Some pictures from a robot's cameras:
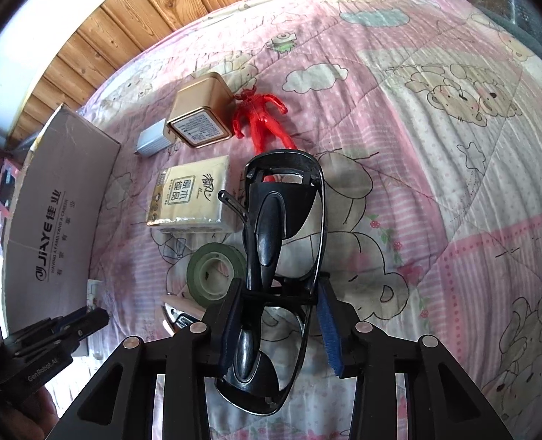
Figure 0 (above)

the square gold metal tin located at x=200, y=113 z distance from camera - 6.5 inches
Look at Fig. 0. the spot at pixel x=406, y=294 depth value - 4.5 inches
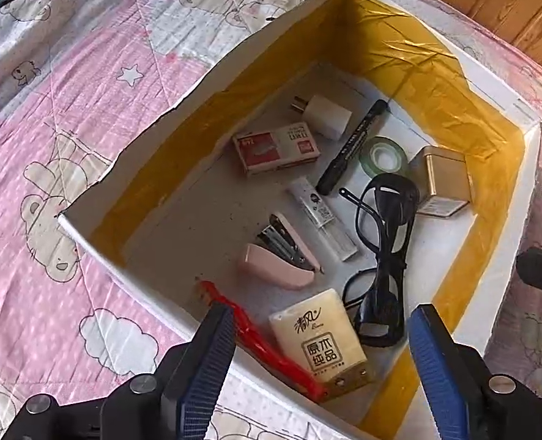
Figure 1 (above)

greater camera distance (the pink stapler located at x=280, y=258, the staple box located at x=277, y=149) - the staple box
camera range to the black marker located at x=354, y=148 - 13.4 inches
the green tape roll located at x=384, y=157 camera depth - 14.0 inches
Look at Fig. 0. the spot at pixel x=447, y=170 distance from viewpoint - 4.9 inches
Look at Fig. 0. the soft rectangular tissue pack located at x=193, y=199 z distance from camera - 6.2 inches
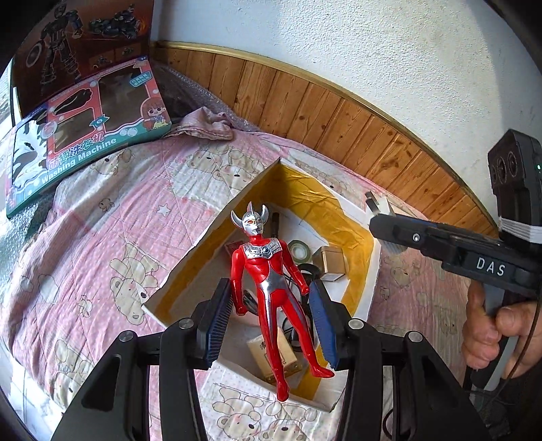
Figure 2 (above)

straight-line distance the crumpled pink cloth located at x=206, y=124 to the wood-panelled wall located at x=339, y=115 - 13.8 inches
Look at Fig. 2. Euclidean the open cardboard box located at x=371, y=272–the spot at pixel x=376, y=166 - 16.2 inches
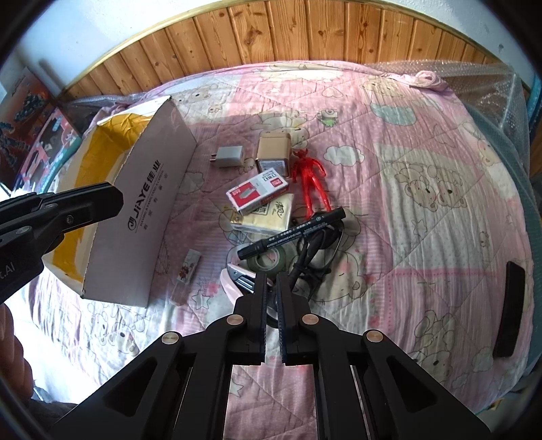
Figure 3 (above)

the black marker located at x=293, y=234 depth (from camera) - 9.4 inches
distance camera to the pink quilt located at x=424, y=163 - 10.9 inches
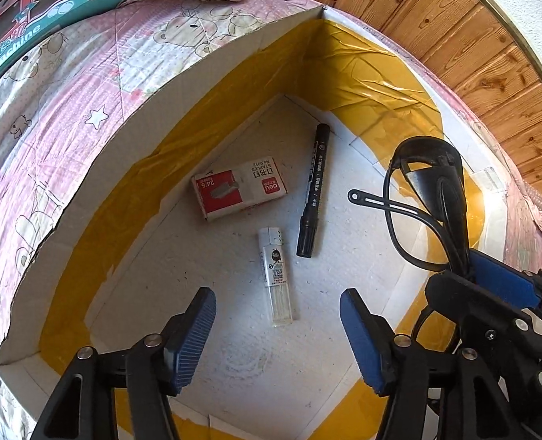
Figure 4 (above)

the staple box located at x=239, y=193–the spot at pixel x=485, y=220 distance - 8.5 inches
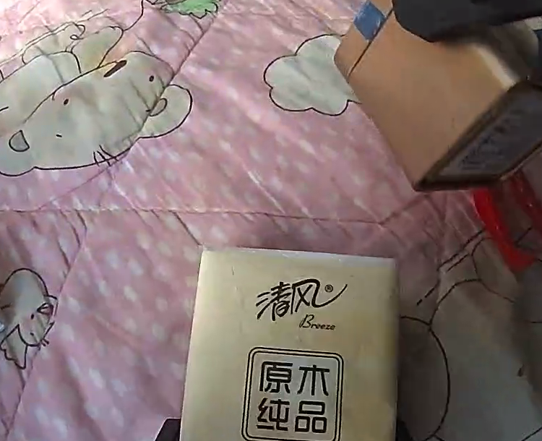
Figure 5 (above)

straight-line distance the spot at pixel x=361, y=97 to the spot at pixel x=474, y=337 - 3.3 inches
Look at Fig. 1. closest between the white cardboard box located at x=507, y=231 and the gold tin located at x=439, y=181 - the white cardboard box
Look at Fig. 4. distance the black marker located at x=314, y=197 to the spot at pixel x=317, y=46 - 5.3 inches
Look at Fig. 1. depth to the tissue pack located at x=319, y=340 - 9.8 inches
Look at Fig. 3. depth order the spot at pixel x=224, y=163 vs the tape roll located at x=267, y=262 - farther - the spot at pixel x=224, y=163
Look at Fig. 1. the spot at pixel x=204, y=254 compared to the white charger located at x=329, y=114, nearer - the spot at pixel x=204, y=254
